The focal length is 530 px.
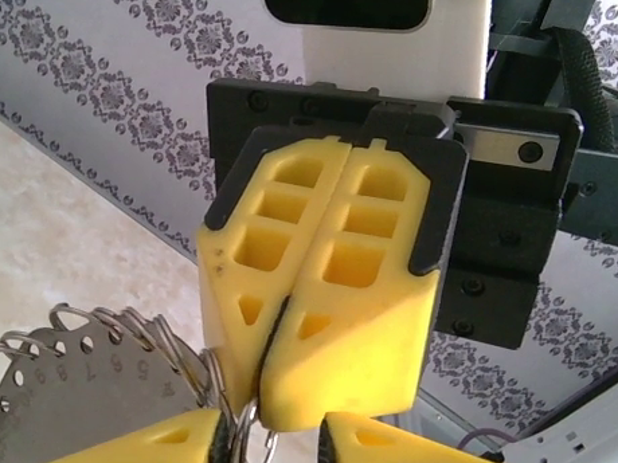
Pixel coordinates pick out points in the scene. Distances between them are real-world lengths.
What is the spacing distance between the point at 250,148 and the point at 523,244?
0.079 m

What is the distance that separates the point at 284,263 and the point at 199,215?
0.623 m

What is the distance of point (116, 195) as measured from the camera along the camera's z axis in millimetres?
706

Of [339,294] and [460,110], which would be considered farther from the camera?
[460,110]

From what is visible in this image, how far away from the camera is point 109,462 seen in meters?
0.069

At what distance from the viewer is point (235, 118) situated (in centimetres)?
15.5

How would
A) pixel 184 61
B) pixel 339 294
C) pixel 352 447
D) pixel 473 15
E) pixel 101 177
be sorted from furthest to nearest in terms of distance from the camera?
1. pixel 101 177
2. pixel 184 61
3. pixel 473 15
4. pixel 339 294
5. pixel 352 447

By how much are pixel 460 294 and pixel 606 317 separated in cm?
68.6

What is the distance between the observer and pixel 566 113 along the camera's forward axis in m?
0.141

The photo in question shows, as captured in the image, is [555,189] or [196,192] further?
[196,192]

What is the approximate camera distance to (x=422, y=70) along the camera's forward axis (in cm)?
14.6

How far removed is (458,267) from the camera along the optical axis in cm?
15.5

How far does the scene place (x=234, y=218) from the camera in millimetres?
114

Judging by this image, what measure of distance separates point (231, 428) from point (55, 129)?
684 millimetres

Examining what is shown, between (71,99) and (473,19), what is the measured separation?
637 millimetres

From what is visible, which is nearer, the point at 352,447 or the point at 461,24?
the point at 352,447

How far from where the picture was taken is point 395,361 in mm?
102

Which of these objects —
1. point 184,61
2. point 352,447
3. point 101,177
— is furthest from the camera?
point 101,177

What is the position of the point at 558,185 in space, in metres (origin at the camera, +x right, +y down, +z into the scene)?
(0.066, -0.012, 0.145)

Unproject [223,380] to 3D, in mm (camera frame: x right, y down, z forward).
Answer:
(-16, 29, 100)

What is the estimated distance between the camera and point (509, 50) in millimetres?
204

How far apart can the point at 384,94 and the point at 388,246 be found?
64 mm

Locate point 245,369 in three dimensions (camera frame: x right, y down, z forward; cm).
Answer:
(-1.1, 2.4, 9.1)
